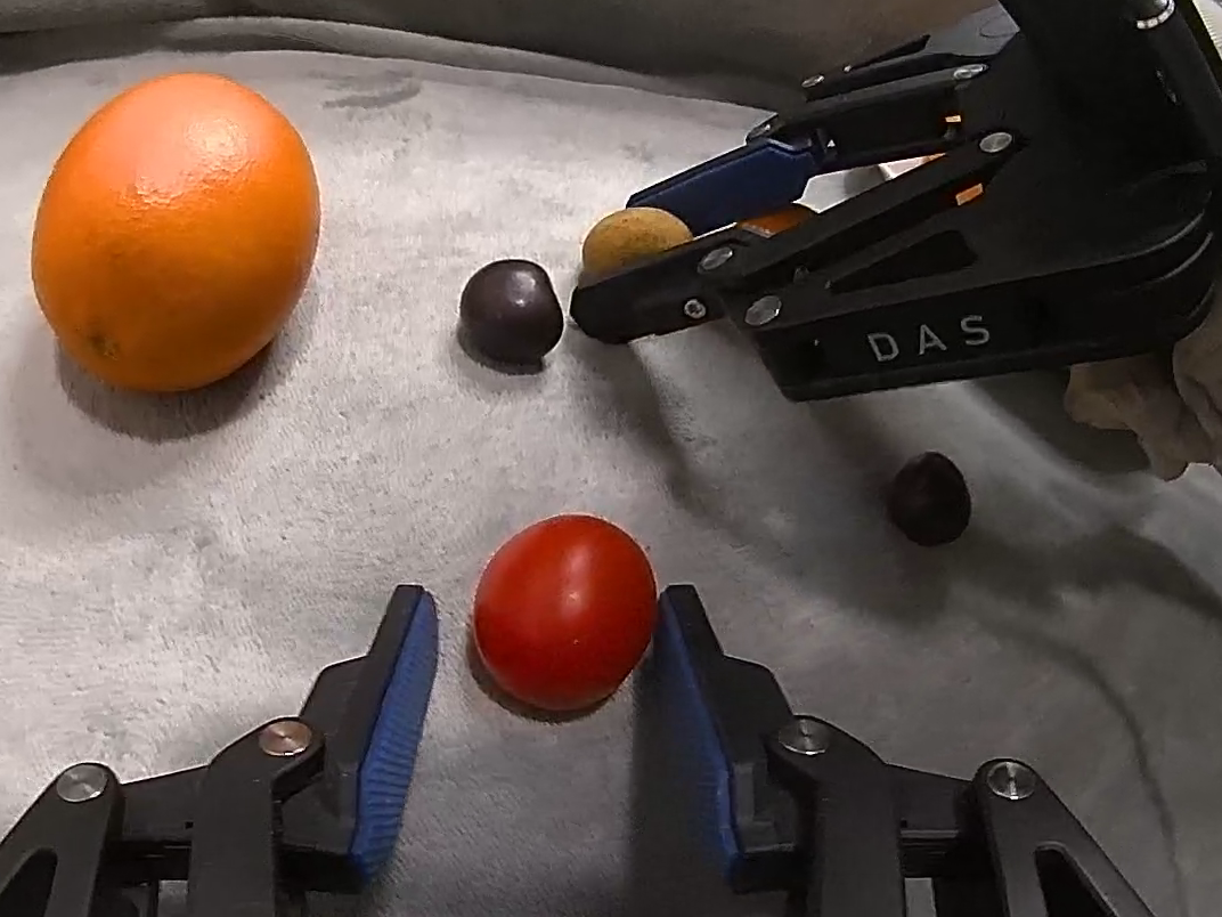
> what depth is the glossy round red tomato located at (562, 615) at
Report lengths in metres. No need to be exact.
0.10 m
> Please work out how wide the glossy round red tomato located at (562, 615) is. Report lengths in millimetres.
30 mm
